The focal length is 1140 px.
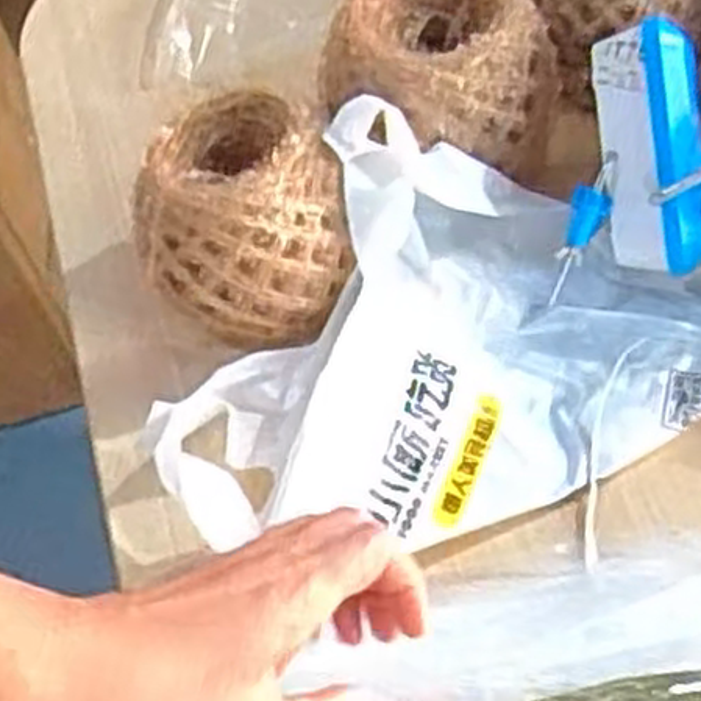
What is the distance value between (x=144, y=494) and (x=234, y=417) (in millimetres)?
71

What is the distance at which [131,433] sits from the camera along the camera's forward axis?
722 millimetres

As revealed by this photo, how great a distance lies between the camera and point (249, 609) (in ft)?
1.37

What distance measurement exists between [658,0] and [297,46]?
0.32 metres

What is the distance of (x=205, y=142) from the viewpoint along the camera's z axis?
2.381 ft

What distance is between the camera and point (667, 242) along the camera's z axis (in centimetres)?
67.9

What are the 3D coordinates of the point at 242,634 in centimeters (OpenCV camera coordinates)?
(-3.6, 9.8, 40.8)

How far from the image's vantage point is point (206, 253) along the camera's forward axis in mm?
678

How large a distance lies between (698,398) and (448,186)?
198mm

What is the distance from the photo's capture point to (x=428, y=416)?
2.166ft

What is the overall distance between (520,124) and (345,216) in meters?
0.13

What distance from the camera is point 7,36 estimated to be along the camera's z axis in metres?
1.50

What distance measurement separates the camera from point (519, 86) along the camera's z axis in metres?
0.71

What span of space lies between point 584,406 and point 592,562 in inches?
3.93

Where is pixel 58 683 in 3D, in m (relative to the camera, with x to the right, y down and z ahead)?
(-0.094, 0.107, 0.391)

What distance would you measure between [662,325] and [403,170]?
0.19m

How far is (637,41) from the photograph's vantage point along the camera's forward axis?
650mm

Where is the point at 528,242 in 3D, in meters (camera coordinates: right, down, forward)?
(0.116, -0.070, 0.730)
